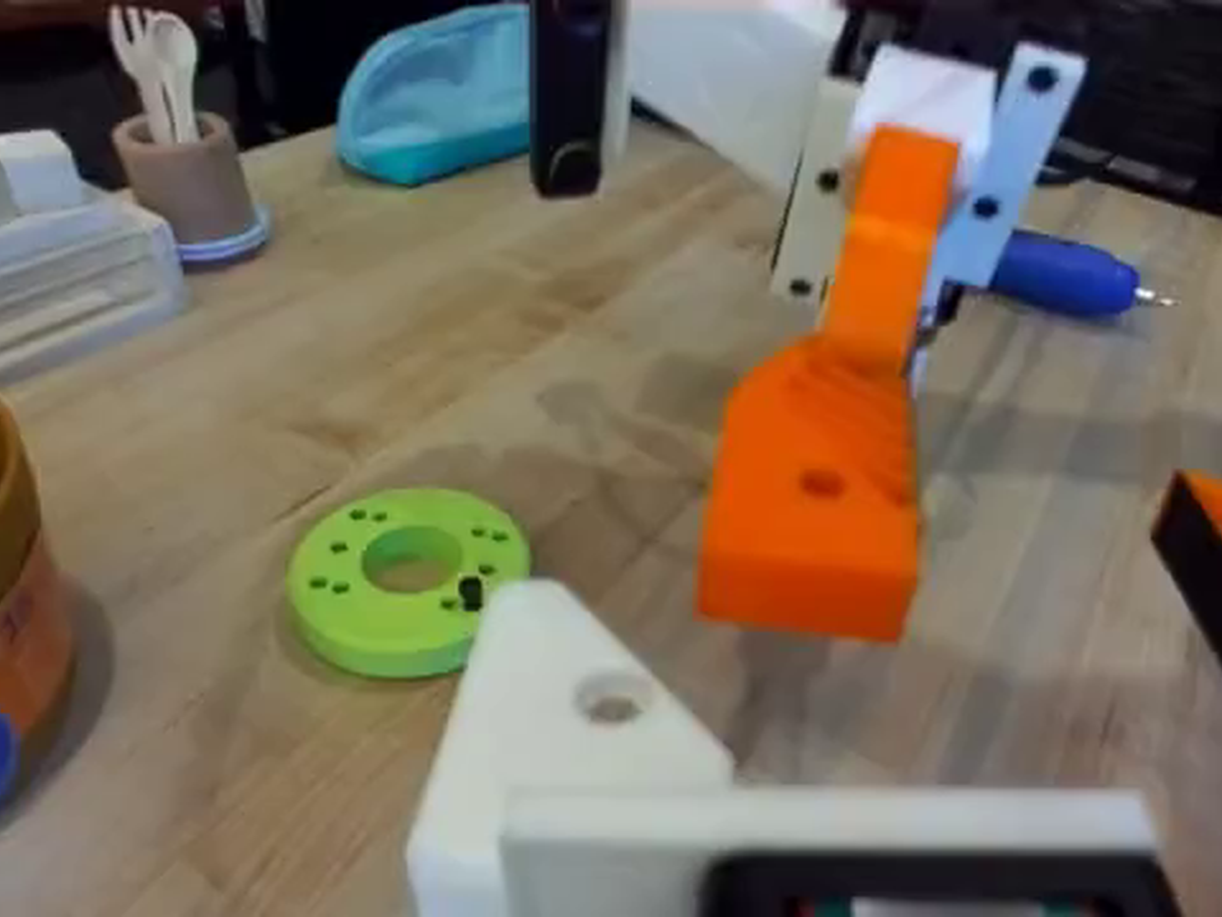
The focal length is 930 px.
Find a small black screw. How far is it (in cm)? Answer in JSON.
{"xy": [1042, 77], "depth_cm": 25.2}
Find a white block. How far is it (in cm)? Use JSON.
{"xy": [34, 154], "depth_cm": 44.5}
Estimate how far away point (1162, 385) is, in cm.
57.9
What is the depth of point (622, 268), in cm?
60.5
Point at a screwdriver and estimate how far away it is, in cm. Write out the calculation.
Location: (1065, 276)
Edge pixels: (1075, 317), (1093, 248)
Span in the image = √((1093 - 1075)² + (317 - 248)²) = 71 px
Physical span ≈ 4.6 cm
Depth = focal length × physical span / span in the image = 930 × 4.6 / 71 = 60.3 cm
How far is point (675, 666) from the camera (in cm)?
35.8
